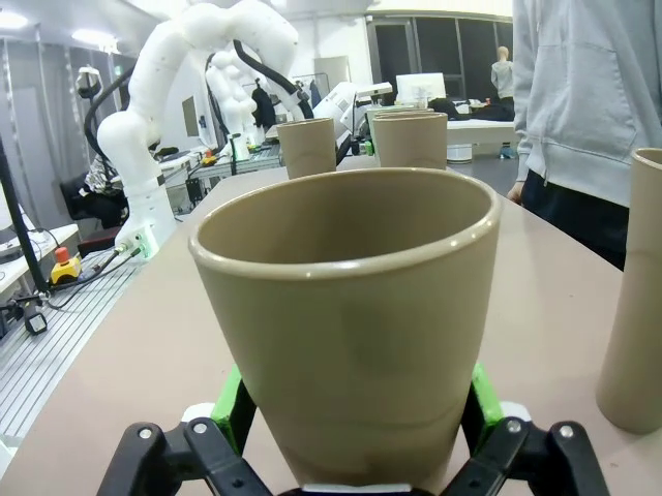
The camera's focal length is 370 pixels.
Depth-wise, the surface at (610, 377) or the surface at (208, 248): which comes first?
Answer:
the surface at (208, 248)
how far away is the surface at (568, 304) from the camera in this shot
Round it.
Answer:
30 centimetres
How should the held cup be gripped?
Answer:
Gently, by its sides, kept upright.
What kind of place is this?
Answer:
A robotics lab or workshop.
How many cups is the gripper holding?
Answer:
The gripper is holding one cup.
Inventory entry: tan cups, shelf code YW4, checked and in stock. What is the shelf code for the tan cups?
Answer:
YW4
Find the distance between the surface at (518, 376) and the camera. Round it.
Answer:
24 centimetres
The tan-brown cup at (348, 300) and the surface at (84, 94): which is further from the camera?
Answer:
the surface at (84, 94)
